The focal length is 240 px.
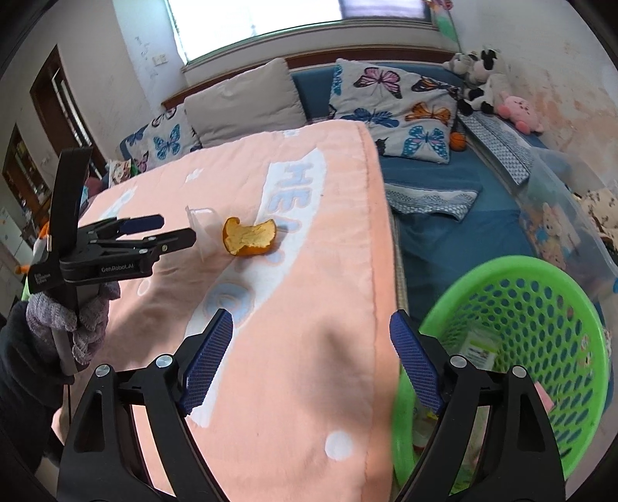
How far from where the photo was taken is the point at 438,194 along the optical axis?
0.679 metres

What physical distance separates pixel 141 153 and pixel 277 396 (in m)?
1.546

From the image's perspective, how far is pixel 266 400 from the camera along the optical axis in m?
0.155

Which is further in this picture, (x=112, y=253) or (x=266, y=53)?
(x=266, y=53)

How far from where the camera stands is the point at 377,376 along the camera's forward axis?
151 millimetres

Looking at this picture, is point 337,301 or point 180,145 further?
point 180,145

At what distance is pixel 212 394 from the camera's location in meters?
0.162

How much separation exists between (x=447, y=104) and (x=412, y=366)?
1143 mm

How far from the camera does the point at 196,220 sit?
22.9 cm

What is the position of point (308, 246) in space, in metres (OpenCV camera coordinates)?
(-0.003, -0.003, 0.246)

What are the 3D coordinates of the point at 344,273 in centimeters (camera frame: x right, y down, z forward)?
(3.1, 2.2, 21.6)

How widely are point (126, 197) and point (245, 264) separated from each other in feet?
1.606

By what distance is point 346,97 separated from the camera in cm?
88.4

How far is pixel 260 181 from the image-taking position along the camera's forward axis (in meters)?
0.350

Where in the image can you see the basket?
(522,348)

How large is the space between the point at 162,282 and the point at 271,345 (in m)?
0.172

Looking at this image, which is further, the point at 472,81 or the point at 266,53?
the point at 266,53

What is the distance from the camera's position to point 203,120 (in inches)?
39.63
